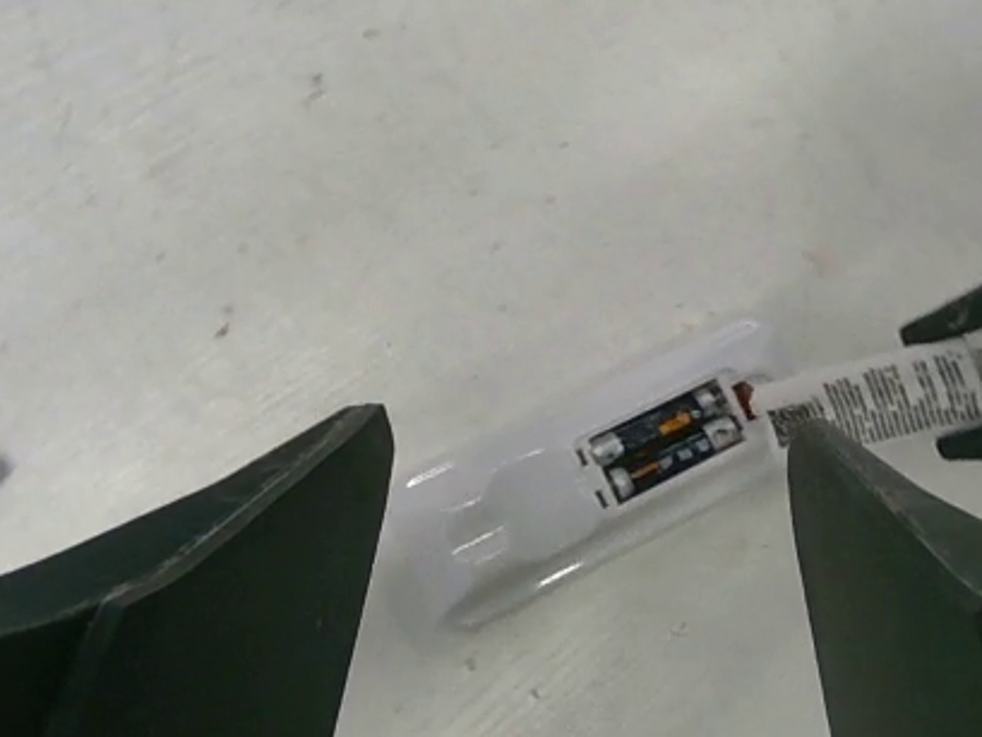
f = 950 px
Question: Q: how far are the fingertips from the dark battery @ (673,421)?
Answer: around 138 mm

